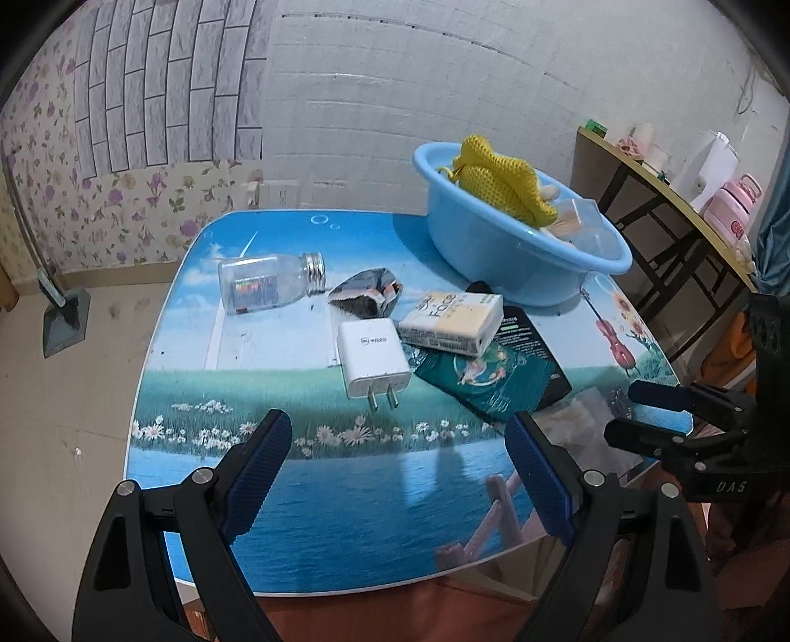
> Estimate the white charger's real width, not how big it looks in the image.
39 millimetres
> Depth reading at the white charger?
179 millimetres
